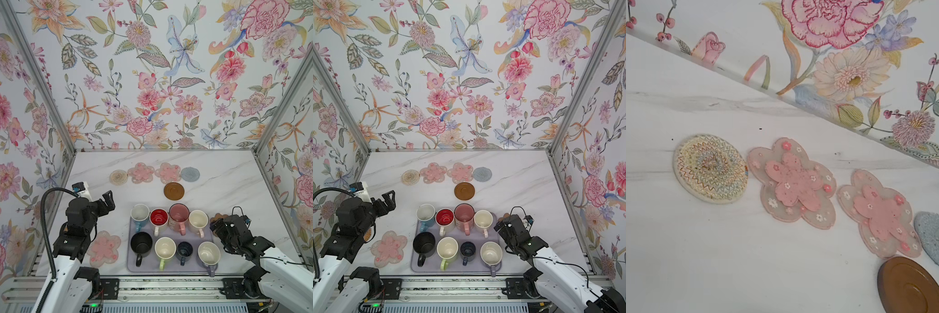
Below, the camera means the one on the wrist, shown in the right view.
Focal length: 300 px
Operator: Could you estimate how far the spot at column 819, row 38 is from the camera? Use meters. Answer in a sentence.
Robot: From the viewpoint of this photo, the spot at column 819, row 38 is 0.568 m away.
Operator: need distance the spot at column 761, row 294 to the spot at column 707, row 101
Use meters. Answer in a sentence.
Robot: The vector from the spot at column 761, row 294 to the spot at column 707, row 101 has a length of 0.287 m.
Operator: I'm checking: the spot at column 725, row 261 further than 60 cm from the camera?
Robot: No
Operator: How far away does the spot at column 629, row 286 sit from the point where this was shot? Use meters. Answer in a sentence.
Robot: The distance between the lens and the spot at column 629, row 286 is 0.269 m.
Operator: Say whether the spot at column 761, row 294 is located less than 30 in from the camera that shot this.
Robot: Yes
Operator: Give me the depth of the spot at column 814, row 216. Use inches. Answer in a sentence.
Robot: The spot at column 814, row 216 lies at roughly 17.4 in from the camera.
